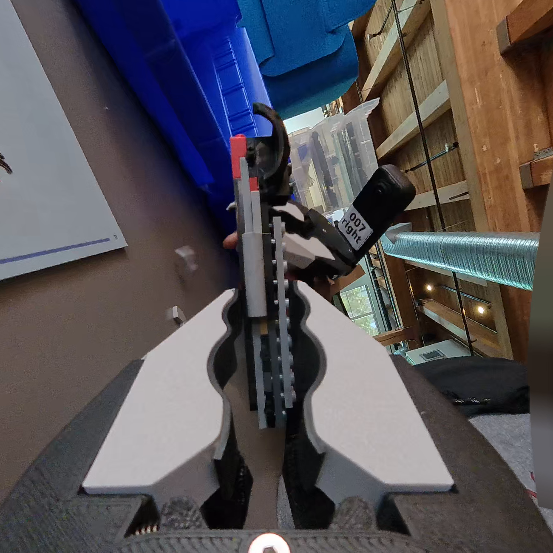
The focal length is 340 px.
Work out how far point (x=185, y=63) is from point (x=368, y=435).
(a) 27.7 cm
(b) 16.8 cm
a
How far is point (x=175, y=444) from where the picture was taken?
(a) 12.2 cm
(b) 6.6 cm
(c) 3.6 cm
b
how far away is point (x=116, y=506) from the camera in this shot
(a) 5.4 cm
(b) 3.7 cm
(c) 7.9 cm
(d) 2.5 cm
a
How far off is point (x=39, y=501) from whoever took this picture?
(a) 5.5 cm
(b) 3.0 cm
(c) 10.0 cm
a
